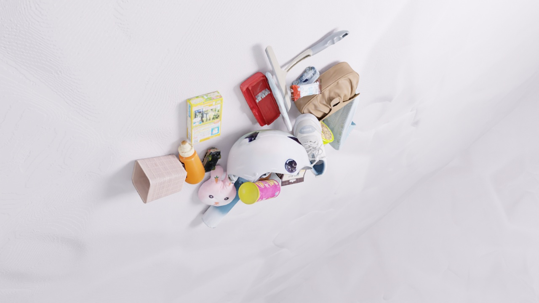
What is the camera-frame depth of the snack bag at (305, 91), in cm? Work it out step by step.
Edges: (291, 93), (321, 87)
Actual span parallel to the image plane: about 8.5 cm
Span in pixels = sqrt((321 - 291)^2 + (93 - 87)^2) = 31 px
Focal length: about 390 px
Distance = focal length * actual span / span in pixels = 390 * 8.5 / 31 = 106.9 cm
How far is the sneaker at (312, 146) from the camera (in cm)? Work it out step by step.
Edges: (306, 113), (316, 175)
Actual span parallel to the image plane: about 19.8 cm
Span in pixels = sqrt((316 - 306)^2 + (175 - 113)^2) = 63 px
Distance = focal length * actual span / span in pixels = 390 * 19.8 / 63 = 122.6 cm
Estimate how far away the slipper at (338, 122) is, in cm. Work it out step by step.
Edges: (359, 97), (329, 144)
Actual span parallel to the image plane: about 19.0 cm
Span in pixels = sqrt((359 - 329)^2 + (144 - 97)^2) = 56 px
Distance = focal length * actual span / span in pixels = 390 * 19.0 / 56 = 132.3 cm
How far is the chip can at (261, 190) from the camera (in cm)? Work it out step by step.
Edges: (238, 194), (280, 189)
Actual span parallel to the image plane: about 14.4 cm
Span in pixels = sqrt((280 - 238)^2 + (194 - 189)^2) = 42 px
Distance = focal length * actual span / span in pixels = 390 * 14.4 / 42 = 133.7 cm
